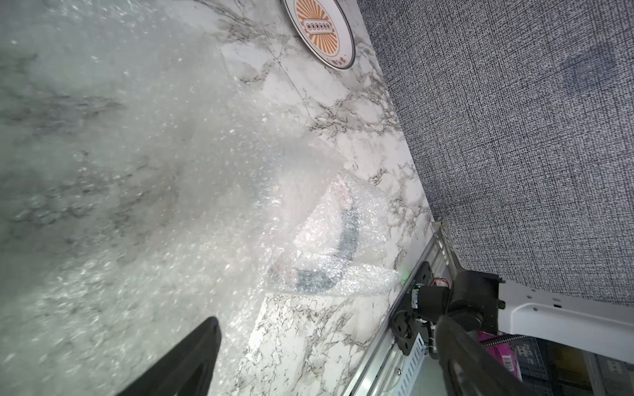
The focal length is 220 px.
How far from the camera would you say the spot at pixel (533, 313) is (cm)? 30.7 cm
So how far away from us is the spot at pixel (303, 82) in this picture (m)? 0.356 m
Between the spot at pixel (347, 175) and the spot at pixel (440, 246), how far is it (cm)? 37.2 cm
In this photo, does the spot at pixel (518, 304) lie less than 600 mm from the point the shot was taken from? yes
